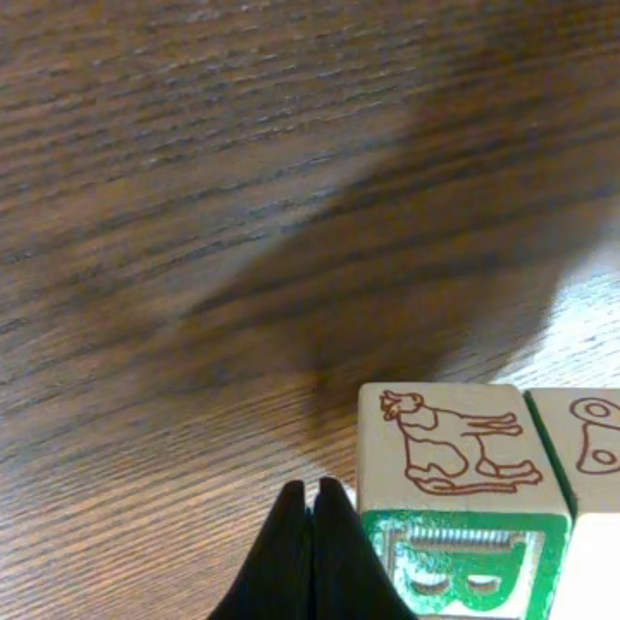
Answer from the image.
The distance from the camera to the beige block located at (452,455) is 3.4 in.
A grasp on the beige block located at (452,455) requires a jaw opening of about 1.2 in.
